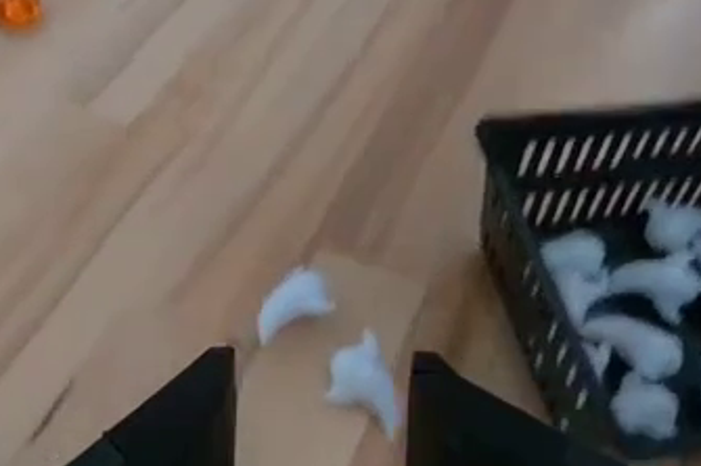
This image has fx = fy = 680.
Input: Along the gripper's pointing direction, would the white-filled tray at column 679, row 268 lie beyond a 2.8 inches advance? Write 1 for yes and 0 for no.
Output: 1
Input: do i go right to grab the white-filled tray at column 679, row 268? Write 1 for yes and 0 for no.
Output: 1
